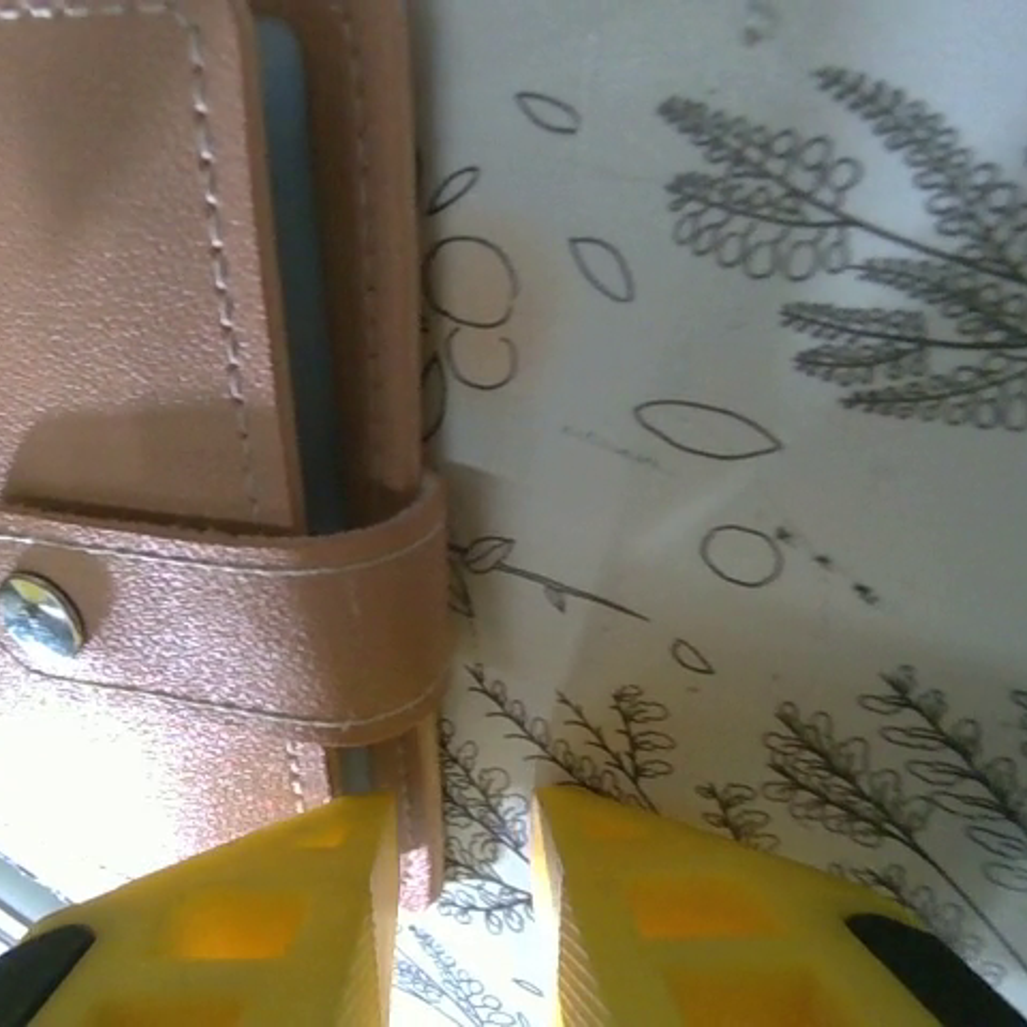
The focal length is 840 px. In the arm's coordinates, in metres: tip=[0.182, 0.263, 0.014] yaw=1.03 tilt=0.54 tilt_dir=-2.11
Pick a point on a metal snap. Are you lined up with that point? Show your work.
Metal snap: pixel (39, 617)
Where the gripper would land: (489, 800)
Gap right in the picture ~ -0.038 m
Gap up in the picture ~ 0.027 m
Picture right, in the arm's axes = (cos(yaw), sin(yaw)) = (cos(1.03), sin(1.03)) = (0.515, 0.857)
Picture up, in the arm's axes = (-sin(yaw), cos(yaw)) = (-0.857, 0.515)
Move = gap right * picture right + gap up * picture up = -0.038 * (0.515, 0.857) + 0.027 * (-0.857, 0.515) = (-0.043, -0.019) m
Target = tip + move = (0.182, 0.263) + (-0.043, -0.019) = (0.139, 0.244) m
Distance to move = sqrt((-0.043)**2 + (-0.019)**2) = 0.047 m
Lined up (within 0.02 m)? 0.047 >= 0.02, so no
